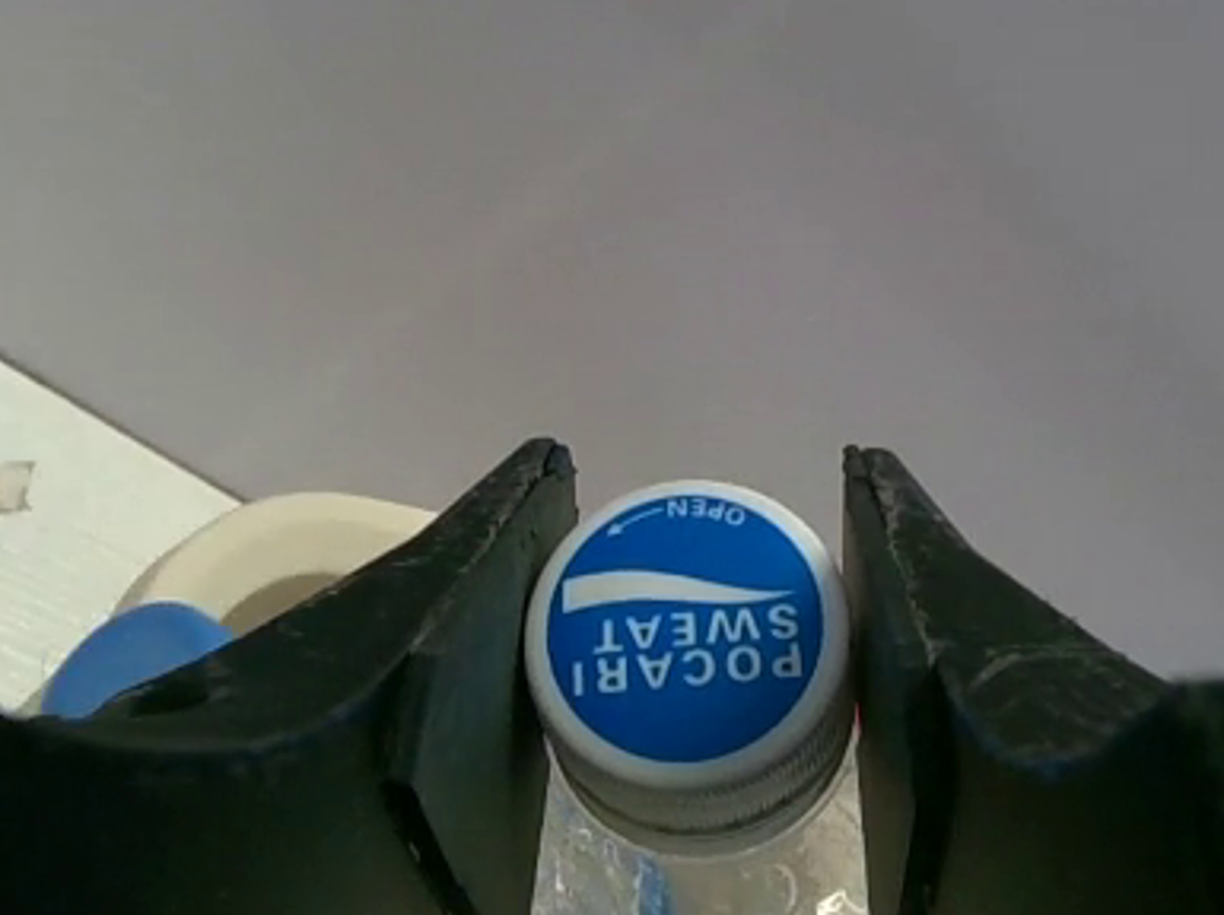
Prompt: Is the width of the blue label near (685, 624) too great for fingers that open to 0.04 metres? Write 1 for yes and 0 for no.
Response: 0

Prompt: If the robot picked up the bottle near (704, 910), which way would it have to carry it in the image to reach the blue label, down or up?
Response: up

